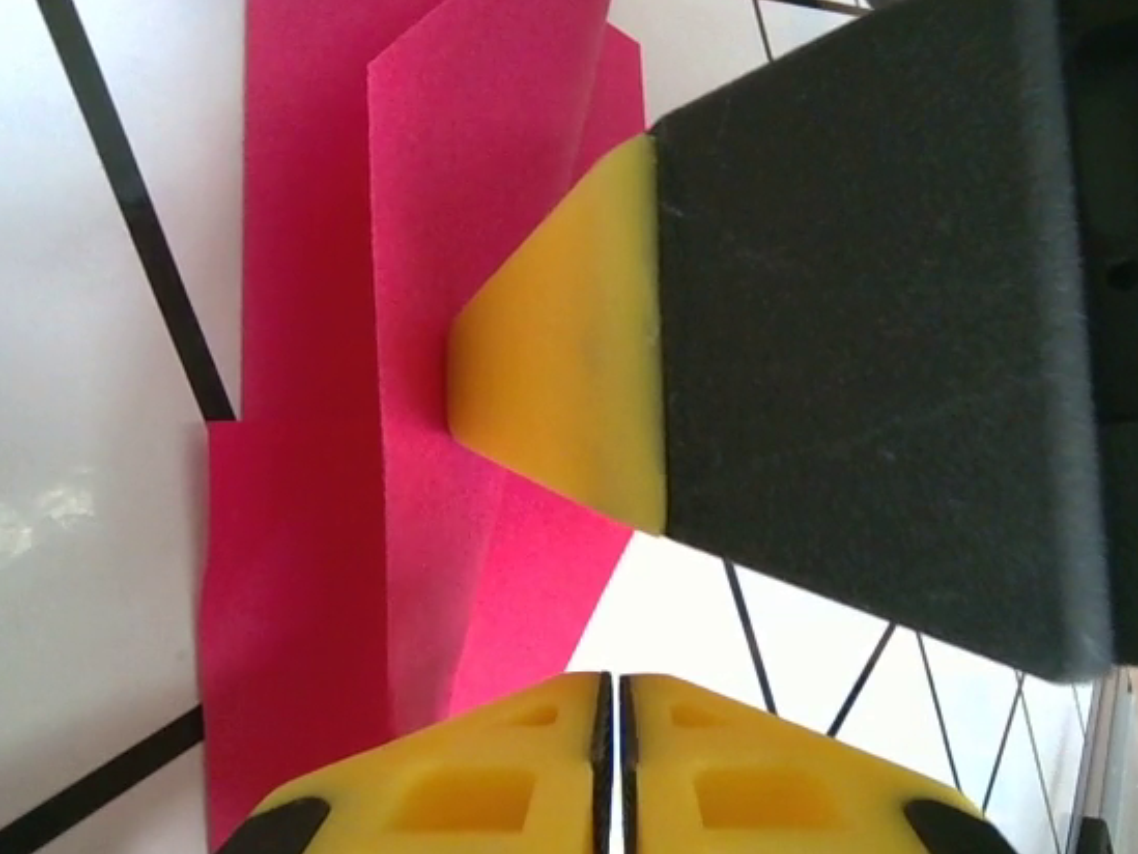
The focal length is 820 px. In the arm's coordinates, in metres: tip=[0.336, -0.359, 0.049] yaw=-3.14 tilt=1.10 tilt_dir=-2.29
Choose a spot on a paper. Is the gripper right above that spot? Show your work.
Paper: pixel (390, 577)
Where the gripper would land: (421, 695)
Error right in the picture ≈ -0.008 m
Error up in the picture ≈ 0.016 m
Picture right, in the arm's axes = (cos(yaw), sin(yaw)) = (cos(-3.14), sin(-3.14)) = (-1.000, -0.002)
Picture up, in the arm's axes = (-sin(yaw), cos(yaw)) = (0.002, -1.000)
Move = error right × picture right + error up × picture up = -0.008 × (-1.000, -0.002) + 0.016 × (0.002, -1.000) = (0.008, -0.016) m
Target = tip + move = (0.336, -0.359) + (0.008, -0.016) = (0.344, -0.375) m
Length of the move = √(0.008² + (-0.016)²) = 0.018 m
Lined up (within 0.02 m)? 0.018 < 0.02, so yes
